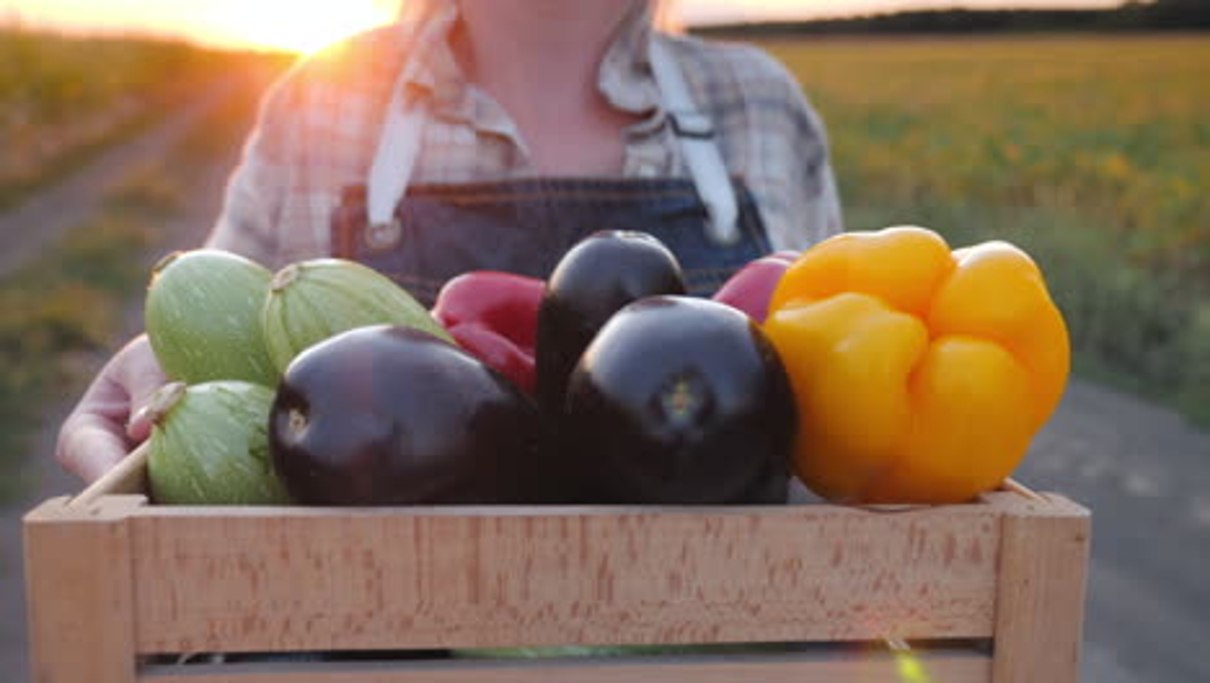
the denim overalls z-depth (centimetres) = 111
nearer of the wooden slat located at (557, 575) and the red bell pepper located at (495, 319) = wooden slat
